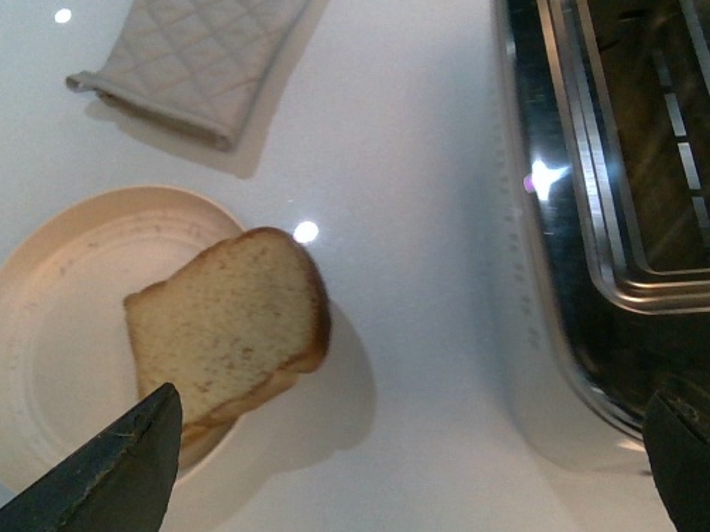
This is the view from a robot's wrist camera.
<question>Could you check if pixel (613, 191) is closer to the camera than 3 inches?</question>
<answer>no</answer>
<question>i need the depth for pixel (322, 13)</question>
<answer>19.9 inches, roughly.</answer>
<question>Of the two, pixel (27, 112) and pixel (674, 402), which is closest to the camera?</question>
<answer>Pixel (674, 402) is closest.</answer>
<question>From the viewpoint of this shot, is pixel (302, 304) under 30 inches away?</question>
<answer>yes</answer>
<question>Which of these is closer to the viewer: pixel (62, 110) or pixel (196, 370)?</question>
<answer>Pixel (196, 370), by the look of it.</answer>
